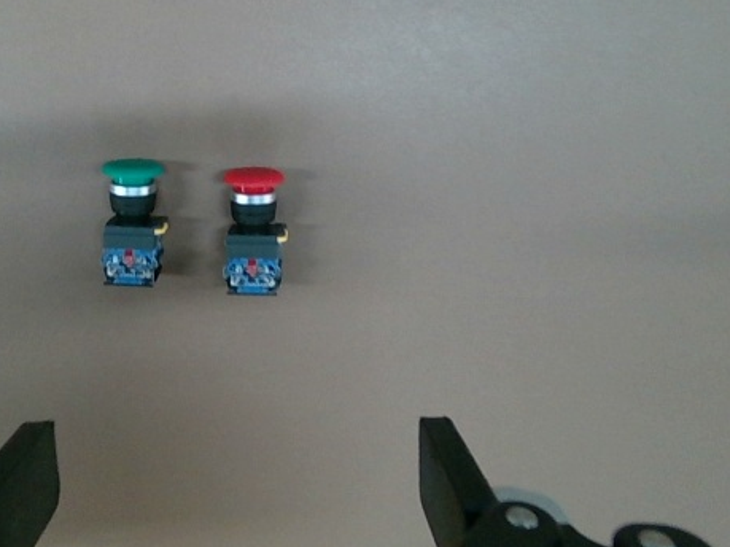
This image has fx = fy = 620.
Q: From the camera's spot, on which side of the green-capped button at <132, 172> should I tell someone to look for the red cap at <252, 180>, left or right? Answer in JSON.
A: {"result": "right"}
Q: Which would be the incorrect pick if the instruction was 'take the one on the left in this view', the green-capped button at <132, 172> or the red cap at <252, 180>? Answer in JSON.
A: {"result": "the red cap"}
